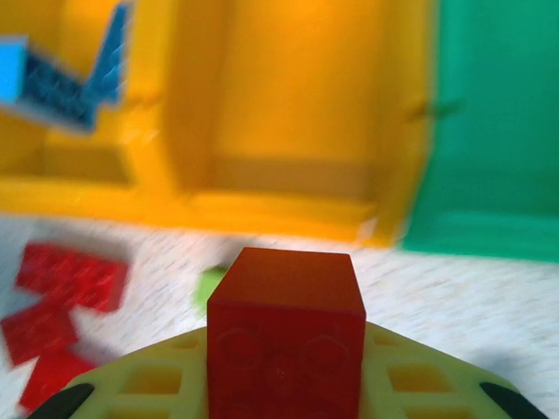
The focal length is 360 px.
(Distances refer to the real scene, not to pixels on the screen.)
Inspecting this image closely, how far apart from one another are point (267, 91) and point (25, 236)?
7.55 inches

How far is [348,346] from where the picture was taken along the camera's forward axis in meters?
0.068

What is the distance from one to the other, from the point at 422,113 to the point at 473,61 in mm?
107

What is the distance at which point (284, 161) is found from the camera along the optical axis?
22.4 cm

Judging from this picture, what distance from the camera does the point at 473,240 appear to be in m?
0.173

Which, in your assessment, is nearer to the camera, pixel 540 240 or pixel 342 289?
pixel 342 289

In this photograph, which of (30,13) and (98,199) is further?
(30,13)

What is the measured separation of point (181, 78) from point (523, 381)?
0.246 meters

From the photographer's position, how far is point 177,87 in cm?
17.0

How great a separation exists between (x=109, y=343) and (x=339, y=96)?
21.5 centimetres

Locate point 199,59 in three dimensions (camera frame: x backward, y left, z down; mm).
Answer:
(-195, 44, -82)

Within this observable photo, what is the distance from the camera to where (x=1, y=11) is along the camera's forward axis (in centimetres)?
21.2

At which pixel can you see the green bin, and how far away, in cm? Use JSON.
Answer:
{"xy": [507, 125], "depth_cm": 21.0}

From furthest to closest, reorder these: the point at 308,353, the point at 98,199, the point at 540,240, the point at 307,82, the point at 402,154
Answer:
the point at 307,82 > the point at 98,199 > the point at 540,240 > the point at 402,154 > the point at 308,353

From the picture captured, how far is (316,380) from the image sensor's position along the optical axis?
69 millimetres

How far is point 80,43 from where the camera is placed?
0.809ft

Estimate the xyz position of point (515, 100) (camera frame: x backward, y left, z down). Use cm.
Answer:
(-21.1, -13.9, -6.4)

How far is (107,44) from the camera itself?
220mm
